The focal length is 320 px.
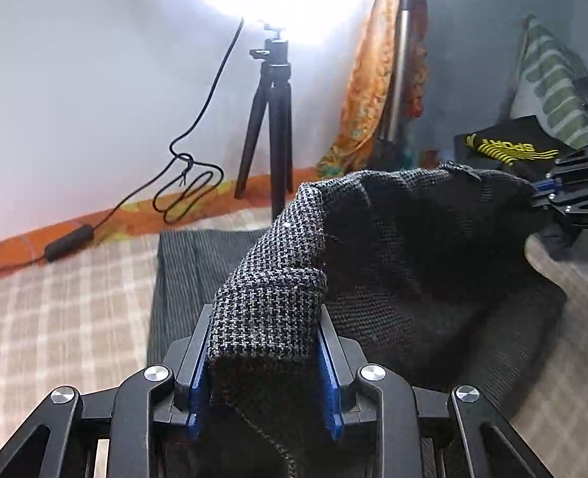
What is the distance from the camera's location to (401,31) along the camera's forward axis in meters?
0.34

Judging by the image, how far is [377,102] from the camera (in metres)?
0.41

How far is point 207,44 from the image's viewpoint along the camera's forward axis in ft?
0.98

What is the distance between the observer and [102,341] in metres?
0.23

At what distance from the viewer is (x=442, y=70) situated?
1.670 ft

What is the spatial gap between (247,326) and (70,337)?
232 mm

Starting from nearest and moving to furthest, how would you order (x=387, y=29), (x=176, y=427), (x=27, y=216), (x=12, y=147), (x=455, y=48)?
1. (x=176, y=427)
2. (x=12, y=147)
3. (x=27, y=216)
4. (x=387, y=29)
5. (x=455, y=48)

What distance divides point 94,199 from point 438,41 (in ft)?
2.03

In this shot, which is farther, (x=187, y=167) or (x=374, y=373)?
(x=187, y=167)

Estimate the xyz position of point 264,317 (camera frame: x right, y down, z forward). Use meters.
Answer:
(-0.009, 0.024, 0.096)

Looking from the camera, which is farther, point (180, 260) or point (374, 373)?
point (180, 260)

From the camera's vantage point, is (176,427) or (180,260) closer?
(176,427)

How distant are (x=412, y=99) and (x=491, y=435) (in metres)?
0.48

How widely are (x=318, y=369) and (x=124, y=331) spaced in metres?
0.21

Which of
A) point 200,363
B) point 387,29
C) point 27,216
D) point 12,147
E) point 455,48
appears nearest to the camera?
point 200,363

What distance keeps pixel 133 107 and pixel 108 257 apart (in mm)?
173

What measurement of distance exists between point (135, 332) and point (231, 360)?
0.20 metres

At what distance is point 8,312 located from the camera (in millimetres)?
224

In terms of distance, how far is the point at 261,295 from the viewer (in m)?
0.10

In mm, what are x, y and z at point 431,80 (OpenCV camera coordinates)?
(267, -295, 510)

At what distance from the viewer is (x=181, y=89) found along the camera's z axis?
32.2 cm

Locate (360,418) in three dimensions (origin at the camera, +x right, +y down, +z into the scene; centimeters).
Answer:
(1.7, 4.3, 6.7)

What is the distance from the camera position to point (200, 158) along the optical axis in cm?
38.4
